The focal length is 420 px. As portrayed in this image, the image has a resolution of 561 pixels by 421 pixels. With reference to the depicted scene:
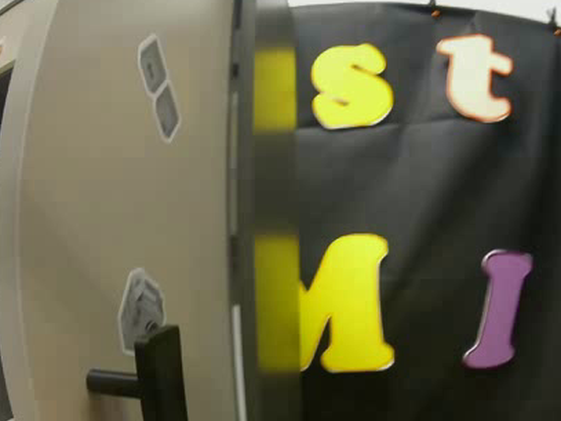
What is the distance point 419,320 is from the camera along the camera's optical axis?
2.484ft

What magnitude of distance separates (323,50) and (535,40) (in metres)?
0.545

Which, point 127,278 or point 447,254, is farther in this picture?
point 447,254

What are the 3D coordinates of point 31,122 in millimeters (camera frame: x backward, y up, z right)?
(-120, 41, -85)

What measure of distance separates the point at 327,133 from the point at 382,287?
1.206 feet

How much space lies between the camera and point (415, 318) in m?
0.760

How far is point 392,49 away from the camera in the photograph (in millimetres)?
847

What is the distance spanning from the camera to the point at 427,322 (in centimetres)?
75.4

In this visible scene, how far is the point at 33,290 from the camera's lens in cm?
11.8

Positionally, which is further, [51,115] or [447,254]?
[447,254]

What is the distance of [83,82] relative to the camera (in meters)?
0.150

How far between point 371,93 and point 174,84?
0.670 metres

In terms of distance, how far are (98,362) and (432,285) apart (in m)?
0.723

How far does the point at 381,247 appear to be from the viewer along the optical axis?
31.00 inches

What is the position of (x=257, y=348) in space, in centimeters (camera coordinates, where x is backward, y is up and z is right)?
(-34.1, -13.3, -2.1)

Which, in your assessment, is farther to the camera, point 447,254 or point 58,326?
point 447,254

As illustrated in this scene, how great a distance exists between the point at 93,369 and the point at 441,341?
752 mm

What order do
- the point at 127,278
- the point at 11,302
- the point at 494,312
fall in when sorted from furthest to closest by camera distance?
1. the point at 494,312
2. the point at 127,278
3. the point at 11,302

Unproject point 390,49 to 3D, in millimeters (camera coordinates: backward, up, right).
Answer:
(-847, 434, 234)

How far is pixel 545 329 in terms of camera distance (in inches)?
27.78

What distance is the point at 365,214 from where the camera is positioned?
0.801 meters

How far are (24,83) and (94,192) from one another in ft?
0.214

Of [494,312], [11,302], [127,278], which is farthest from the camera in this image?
[494,312]
